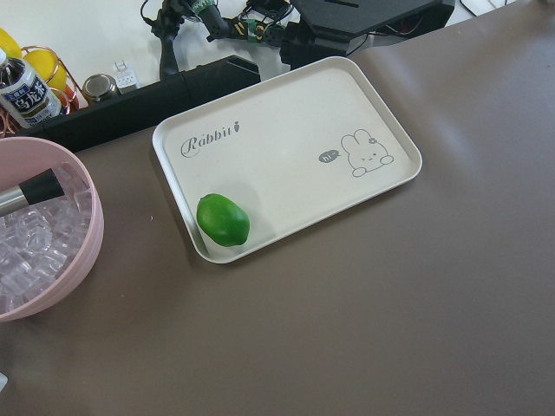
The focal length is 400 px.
> closer one? the surface at (25, 176) / the rabbit drawing @ (364, 155)
1. the rabbit drawing @ (364, 155) 2. the surface at (25, 176)
2
> how far away is the surface at (341, 88) from the camera in this shot
1. 576 millimetres 2. 1123 millimetres
1
> Work out which of the surface at (270, 156) and the surface at (386, 314) is closer to the camera.
1. the surface at (386, 314) 2. the surface at (270, 156)
1
> Checking: how far is the surface at (341, 88) from the rabbit drawing @ (364, 155)?
1. 114 millimetres 2. 202 millimetres
1
> From this vantage point, how far off is the surface at (187, 286)?
1. 462 millimetres 2. 106 millimetres 3. 173 millimetres 4. 283 millimetres
1
> Estimate the camera's range to the surface at (410, 169).
1. 520 millimetres 2. 1139 millimetres 3. 2497 millimetres 4. 237 millimetres
1
> how far the surface at (270, 156) from the surface at (410, 169)
1. 181 millimetres 2. 82 millimetres
1
> Give the depth of the surface at (415, 230) relative to the camera.
1. 486 millimetres 2. 235 millimetres
1
